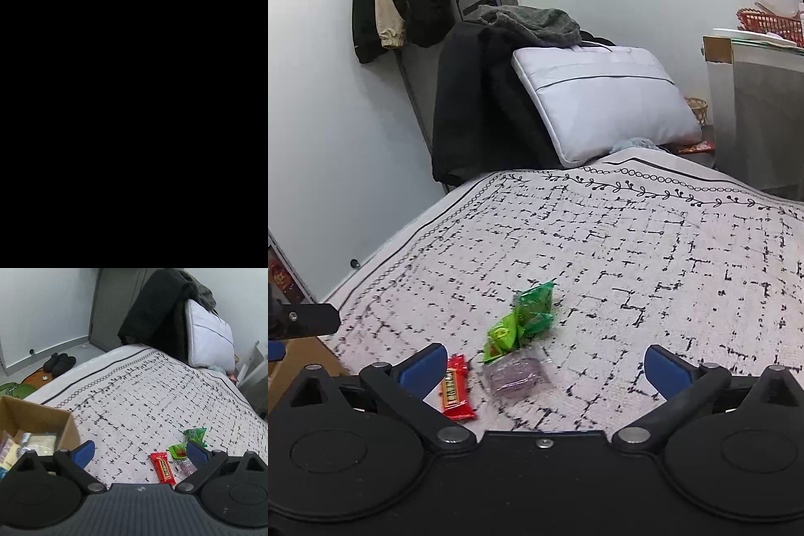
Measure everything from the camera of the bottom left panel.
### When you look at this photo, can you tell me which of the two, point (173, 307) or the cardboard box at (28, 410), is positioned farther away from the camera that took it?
Point (173, 307)

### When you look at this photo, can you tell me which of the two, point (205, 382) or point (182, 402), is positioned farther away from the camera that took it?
Point (205, 382)

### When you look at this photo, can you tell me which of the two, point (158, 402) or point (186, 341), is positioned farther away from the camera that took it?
Point (186, 341)

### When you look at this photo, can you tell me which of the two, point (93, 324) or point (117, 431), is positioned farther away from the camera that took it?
Point (93, 324)

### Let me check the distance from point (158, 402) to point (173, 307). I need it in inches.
14.4 in

